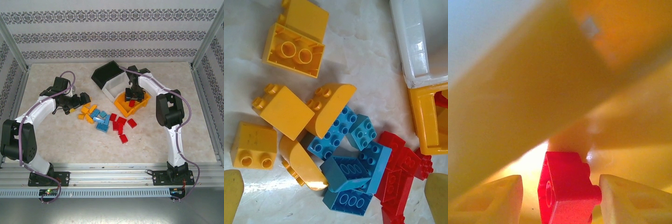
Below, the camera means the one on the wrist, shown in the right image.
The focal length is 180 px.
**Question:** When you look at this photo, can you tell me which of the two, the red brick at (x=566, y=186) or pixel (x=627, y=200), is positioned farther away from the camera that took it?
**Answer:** the red brick at (x=566, y=186)

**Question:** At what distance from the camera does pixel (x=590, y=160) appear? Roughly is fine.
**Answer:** 4 inches

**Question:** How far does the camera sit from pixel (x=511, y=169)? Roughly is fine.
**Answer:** 5 inches

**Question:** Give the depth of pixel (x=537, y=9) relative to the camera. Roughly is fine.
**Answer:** 3 inches

